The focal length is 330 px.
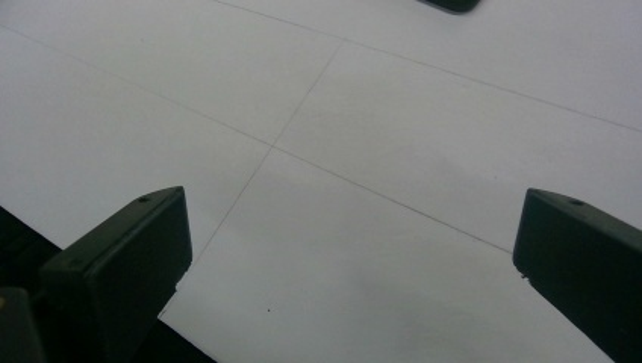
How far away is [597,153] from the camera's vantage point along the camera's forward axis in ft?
0.566

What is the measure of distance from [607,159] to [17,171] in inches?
13.86

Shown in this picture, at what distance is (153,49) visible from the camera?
0.803ft

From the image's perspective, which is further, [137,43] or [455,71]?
[137,43]

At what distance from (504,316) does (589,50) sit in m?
0.170

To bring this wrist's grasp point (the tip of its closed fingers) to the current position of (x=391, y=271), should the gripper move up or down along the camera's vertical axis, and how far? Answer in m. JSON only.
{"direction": "down", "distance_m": 0.038}

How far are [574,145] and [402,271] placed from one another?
11.6 cm

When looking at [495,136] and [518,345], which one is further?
[495,136]

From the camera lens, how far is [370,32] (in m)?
0.225

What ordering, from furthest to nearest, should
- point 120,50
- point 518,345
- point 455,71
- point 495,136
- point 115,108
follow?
point 120,50, point 115,108, point 455,71, point 495,136, point 518,345

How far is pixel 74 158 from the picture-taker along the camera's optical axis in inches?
8.42

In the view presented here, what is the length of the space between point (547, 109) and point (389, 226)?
114 mm

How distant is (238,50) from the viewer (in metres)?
0.233

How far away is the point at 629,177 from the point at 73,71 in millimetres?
360

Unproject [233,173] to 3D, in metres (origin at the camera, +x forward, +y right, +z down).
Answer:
(0.195, -0.051, -0.005)

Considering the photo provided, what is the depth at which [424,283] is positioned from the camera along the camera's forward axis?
158 millimetres

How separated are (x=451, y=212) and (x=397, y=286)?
0.156 ft

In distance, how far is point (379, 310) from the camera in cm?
15.6

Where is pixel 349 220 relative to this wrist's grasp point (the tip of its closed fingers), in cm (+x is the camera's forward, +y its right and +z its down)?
(6.3, 0.6, 1.4)

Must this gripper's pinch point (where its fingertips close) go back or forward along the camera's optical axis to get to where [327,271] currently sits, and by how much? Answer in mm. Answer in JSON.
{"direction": "forward", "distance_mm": 54}

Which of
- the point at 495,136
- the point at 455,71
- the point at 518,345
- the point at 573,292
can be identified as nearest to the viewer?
the point at 573,292

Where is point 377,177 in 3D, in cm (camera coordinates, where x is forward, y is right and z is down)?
(18.3, 3.2, -0.2)

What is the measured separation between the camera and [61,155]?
21.6 cm

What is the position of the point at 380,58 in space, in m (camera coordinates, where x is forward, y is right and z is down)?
(0.216, 0.040, -0.081)

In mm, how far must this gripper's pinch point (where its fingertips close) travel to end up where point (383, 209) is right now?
68

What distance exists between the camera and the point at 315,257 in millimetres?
169

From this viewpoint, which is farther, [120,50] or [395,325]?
[120,50]
